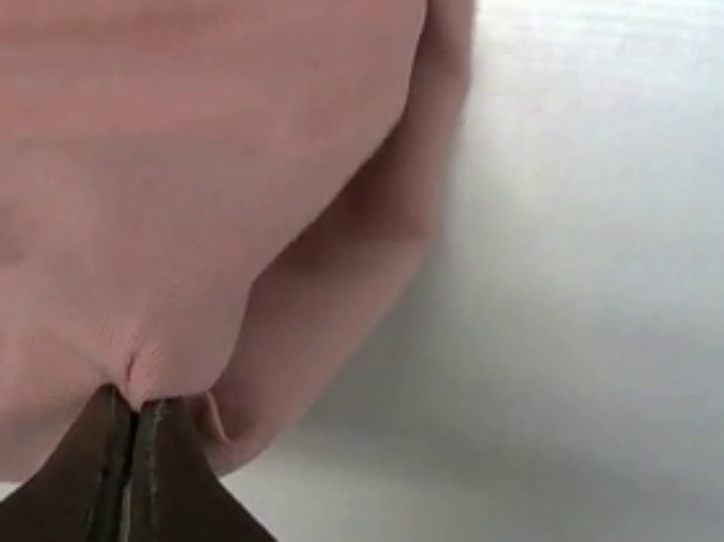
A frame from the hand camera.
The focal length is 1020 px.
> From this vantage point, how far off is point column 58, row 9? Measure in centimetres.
Approx. 28.1 centimetres.
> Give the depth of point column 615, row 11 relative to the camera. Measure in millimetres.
Approx. 269 millimetres.
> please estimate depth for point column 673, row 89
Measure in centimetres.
Approx. 26.8 centimetres.
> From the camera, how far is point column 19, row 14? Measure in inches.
Approx. 11.1 inches.
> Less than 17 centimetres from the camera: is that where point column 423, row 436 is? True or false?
False.
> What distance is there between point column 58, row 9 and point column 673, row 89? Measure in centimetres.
Approx. 16.4 centimetres.
